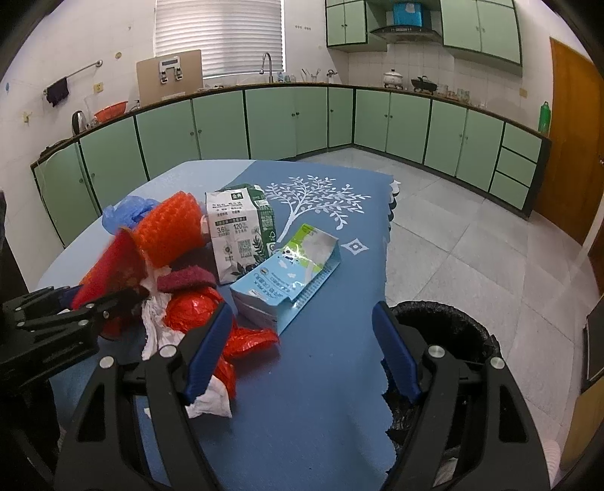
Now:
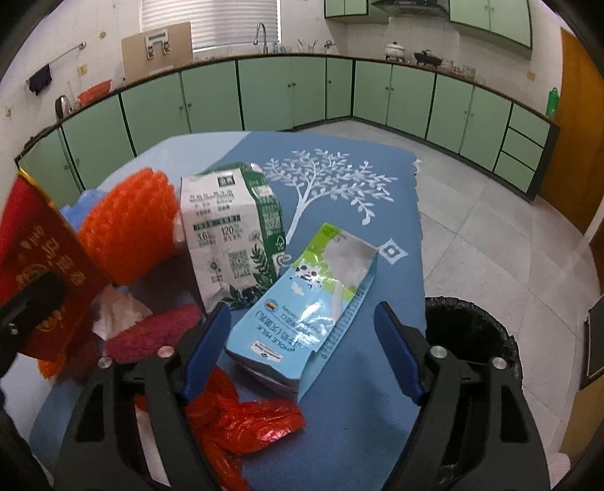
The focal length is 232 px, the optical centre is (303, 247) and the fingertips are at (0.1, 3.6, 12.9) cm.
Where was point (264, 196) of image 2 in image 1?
[262, 205]
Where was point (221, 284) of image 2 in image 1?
[232, 262]
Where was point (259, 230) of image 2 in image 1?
[258, 226]
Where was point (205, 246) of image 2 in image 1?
[222, 236]
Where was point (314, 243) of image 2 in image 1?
[296, 237]
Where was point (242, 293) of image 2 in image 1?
[245, 268]
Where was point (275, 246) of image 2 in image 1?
[269, 238]
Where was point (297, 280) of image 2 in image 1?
[282, 259]
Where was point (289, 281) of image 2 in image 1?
[277, 258]
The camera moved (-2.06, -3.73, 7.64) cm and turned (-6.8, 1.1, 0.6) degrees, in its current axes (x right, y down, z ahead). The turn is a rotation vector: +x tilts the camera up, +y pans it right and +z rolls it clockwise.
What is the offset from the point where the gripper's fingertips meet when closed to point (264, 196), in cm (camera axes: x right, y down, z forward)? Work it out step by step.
Same point in image 1: (262, 205)
Lens distortion: small
Corrected for the turn = (262, 205) rotated by (6.8, -1.1, -0.6) degrees = (256, 176)
Parallax in y = 176 - 196 = -20 px
Pixels from centre = 176 - 247 = -71 px
Depth = (focal length * move down - pixels from centre * move ahead) / parallax = (232 * (-3.73) - (-71) * 7.64) / (-20) = (-865.36 - (-542.44)) / (-20) = -322.92 / (-20) = 16.1 cm
Right of the camera ~ -2.8 cm
Down from the camera ~ -3.7 cm
Offset = (right, down, depth) - fingertips = (-2.8, -3.7, 16.1) - (0.1, 3.6, 12.9) = (-2.9, -7.3, 3.2) cm
Between the fingers? no
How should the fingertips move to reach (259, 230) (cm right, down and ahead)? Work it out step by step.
Same point in image 1: (258, 226)
Lens distortion: small
Corrected for the turn = (258, 226) rotated by (6.8, -1.1, -0.6) degrees = (252, 198)
Parallax in y = 198 - 230 = -32 px
Pixels from centre = 198 - 247 = -49 px
Depth = (focal length * move down - pixels from centre * move ahead) / parallax = (232 * (-3.73) - (-49) * 7.64) / (-32) = (-865.36 - (-374.36)) / (-32) = -491 / (-32) = 15.3 cm
Right of the camera = (x - centre x) * depth / focal length = (259 - 303) * 15.3 / 232 = -2.9 cm
Down from the camera = (y - centre y) * depth / focal length = (230 - 247) * 15.3 / 232 = -1.1 cm
Offset = (right, down, depth) - fingertips = (-2.9, -1.1, 15.3) - (0.1, 3.6, 12.9) = (-3.0, -4.7, 2.4) cm
Between the fingers? no
